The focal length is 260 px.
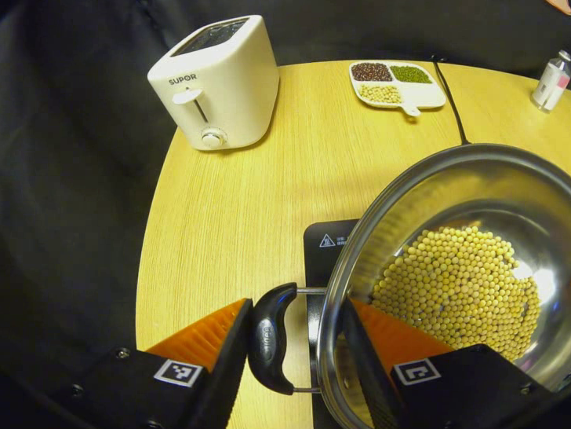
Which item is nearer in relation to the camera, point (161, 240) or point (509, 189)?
point (509, 189)

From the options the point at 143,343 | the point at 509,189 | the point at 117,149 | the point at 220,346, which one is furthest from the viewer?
the point at 117,149

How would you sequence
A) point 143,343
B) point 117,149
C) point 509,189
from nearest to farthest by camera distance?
point 509,189 → point 143,343 → point 117,149

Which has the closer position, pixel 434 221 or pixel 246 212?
pixel 434 221

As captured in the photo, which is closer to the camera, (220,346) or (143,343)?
(220,346)

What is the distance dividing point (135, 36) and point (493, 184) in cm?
58.5

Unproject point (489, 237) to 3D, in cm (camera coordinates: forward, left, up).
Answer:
(16.3, -17.4, -2.6)

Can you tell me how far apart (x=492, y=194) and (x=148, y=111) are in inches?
19.95

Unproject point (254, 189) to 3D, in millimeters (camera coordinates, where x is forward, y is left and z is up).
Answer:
(312, 39, 35)

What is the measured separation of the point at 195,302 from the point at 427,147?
372 mm

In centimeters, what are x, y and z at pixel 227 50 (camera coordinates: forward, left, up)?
(21.0, 6.5, 19.6)

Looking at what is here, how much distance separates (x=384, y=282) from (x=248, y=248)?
15.8cm

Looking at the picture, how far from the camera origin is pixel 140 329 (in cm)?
25.4

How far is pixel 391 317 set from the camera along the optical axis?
115 millimetres

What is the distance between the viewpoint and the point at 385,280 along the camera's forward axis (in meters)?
0.175

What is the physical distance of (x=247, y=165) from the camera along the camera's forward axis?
0.331 meters

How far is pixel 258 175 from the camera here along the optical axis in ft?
1.050

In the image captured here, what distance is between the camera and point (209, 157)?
0.350 meters

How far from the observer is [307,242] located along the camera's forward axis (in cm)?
21.9

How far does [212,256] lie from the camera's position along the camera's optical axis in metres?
0.283

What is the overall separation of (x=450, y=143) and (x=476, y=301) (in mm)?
258

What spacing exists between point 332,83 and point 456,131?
23.4cm

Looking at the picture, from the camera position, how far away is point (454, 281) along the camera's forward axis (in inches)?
6.22
